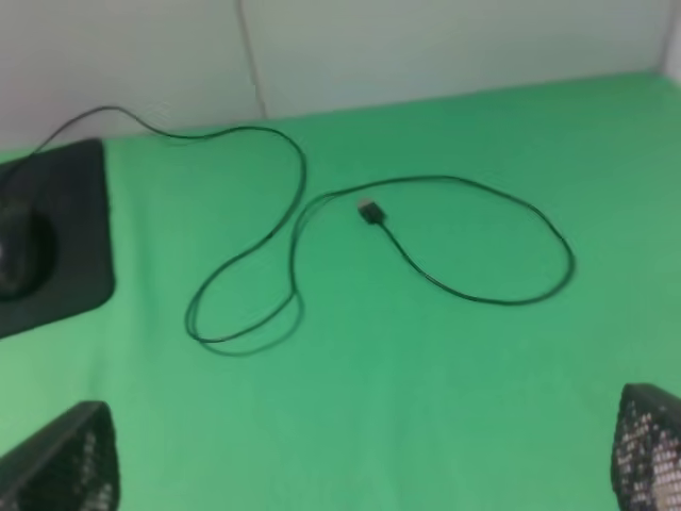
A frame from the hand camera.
The z-distance from the camera to the surface at (x=429, y=210) is fifty-six centimetres.
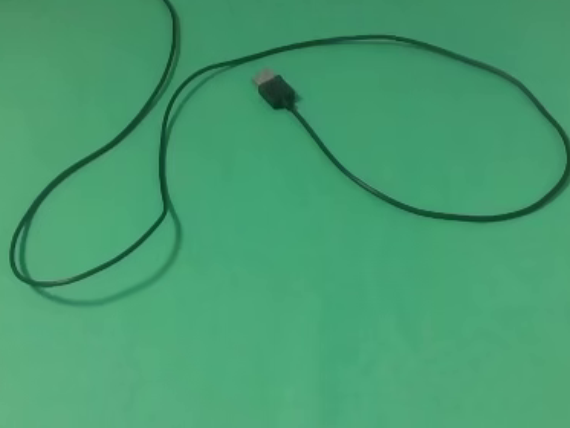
The z-distance from the camera to the surface at (x=46, y=216) is fifty centimetres.
